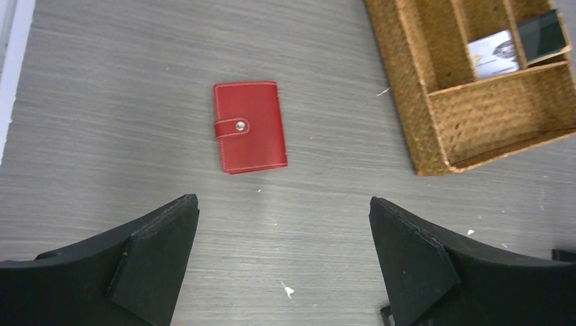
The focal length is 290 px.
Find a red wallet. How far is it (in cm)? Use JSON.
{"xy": [248, 129], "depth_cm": 33.8}
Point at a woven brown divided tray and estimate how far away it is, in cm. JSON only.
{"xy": [475, 120], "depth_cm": 44.2}
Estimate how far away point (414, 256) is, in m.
0.096
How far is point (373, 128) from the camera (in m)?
0.401
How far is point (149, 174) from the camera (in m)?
0.330
